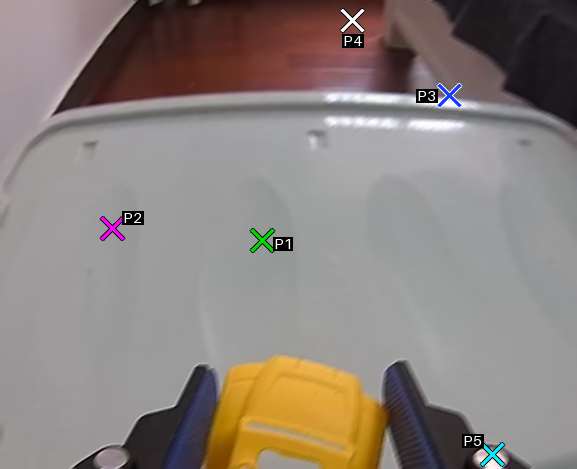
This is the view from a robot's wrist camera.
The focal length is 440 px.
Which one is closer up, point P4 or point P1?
point P1

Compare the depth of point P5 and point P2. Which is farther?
point P2

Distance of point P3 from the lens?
0.961 m

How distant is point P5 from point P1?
0.265 m

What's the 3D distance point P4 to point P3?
0.845 m

